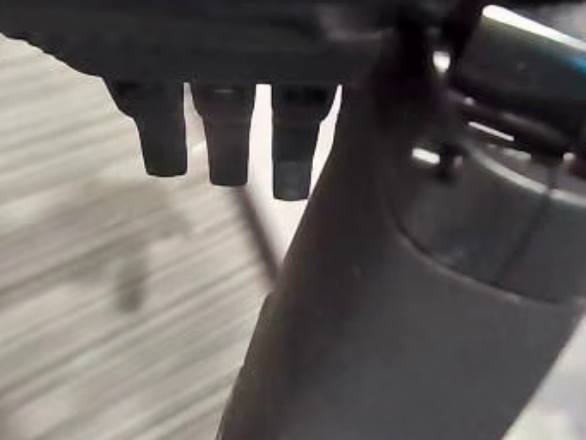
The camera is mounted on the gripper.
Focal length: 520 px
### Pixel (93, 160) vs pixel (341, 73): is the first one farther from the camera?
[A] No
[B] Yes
B

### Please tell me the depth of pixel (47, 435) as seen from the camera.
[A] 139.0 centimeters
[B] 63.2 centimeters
B

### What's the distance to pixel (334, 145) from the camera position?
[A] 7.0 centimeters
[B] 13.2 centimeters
A

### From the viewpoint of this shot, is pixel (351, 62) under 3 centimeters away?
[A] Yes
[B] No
B

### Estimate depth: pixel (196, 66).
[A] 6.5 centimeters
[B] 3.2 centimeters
A

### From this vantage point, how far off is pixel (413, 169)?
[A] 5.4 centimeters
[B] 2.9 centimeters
A

